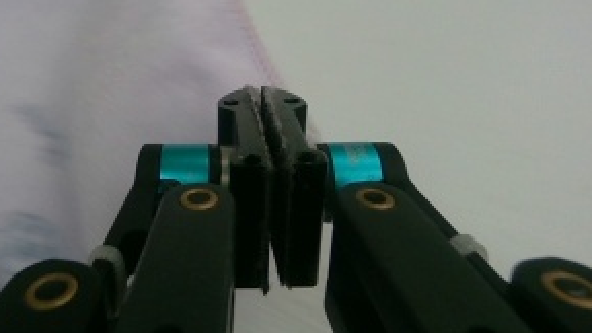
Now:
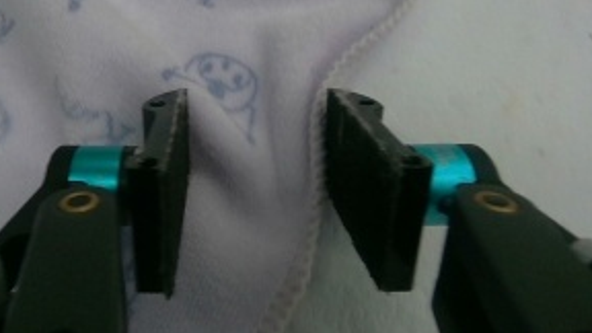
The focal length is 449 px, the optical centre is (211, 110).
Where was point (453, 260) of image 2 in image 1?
on the gripper
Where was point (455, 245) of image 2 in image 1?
on the gripper
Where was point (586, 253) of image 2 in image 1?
on the gripper
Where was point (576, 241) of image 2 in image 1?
on the gripper
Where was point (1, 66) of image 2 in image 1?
hidden
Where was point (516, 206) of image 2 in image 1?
on the gripper
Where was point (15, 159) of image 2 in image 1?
hidden
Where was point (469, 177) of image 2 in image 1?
on the gripper
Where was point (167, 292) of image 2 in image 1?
on the gripper
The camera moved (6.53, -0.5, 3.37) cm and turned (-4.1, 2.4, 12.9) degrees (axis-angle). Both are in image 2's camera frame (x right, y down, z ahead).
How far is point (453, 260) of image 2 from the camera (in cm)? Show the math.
In image 1: it moves with the camera, so can't triangulate
Depth: about 6.6 cm
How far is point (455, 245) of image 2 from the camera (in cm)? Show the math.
In image 1: it moves with the camera, so can't triangulate
Depth: about 6.5 cm
